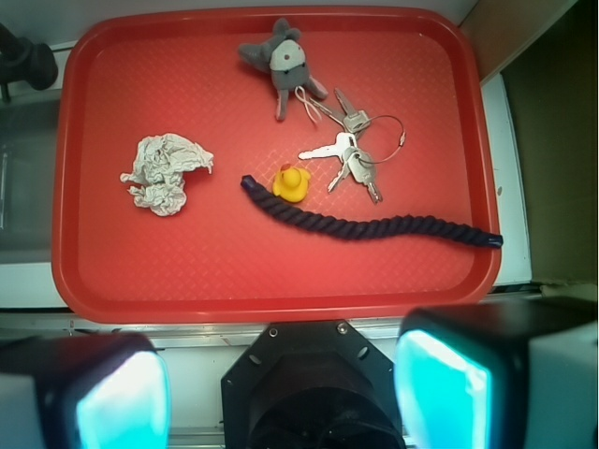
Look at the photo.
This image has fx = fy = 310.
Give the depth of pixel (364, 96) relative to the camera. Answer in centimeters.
30.1 cm.
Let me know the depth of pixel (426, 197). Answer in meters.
0.295 m, roughly.
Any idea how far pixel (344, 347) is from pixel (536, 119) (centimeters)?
28.3 cm or so.
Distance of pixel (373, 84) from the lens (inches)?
Pixel (373, 84) sits about 11.9 in away.
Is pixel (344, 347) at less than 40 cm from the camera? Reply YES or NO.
YES
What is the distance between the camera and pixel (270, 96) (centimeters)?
I'd say 30.0 cm.
